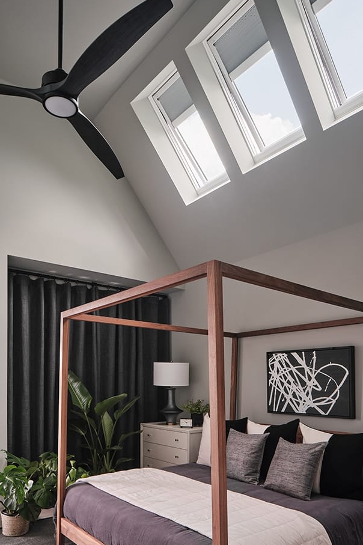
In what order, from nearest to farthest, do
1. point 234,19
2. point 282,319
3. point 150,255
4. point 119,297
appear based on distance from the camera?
point 119,297
point 234,19
point 282,319
point 150,255

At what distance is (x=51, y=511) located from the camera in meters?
4.32

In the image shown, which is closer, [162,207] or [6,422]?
[6,422]

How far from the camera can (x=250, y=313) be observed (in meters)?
4.89

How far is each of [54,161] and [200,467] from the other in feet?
10.4

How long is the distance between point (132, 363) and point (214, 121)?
2.74 metres

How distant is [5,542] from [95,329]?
7.01 ft

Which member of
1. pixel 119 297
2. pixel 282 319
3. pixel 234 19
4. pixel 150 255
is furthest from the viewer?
pixel 150 255

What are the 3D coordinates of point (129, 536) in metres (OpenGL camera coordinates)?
(-0.29, -1.45, -2.63)

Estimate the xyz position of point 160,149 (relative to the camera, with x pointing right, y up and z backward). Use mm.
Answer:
(-209, 1245, -4897)

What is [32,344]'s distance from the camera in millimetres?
4724

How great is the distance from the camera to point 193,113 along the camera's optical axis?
15.5 feet

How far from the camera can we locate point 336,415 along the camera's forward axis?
12.8 feet

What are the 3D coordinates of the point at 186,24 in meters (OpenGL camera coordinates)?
(0.04, 1.99, -3.90)

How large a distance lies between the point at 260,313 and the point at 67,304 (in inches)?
78.0

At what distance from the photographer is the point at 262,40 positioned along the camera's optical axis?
3.86 m

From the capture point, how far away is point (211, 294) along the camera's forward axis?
2185 mm

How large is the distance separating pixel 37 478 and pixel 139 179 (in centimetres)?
310

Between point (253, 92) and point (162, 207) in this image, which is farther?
point (162, 207)

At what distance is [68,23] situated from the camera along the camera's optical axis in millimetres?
3749

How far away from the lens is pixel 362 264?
396 centimetres

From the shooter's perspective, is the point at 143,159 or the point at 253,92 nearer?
the point at 253,92

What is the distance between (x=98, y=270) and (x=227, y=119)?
1920 mm
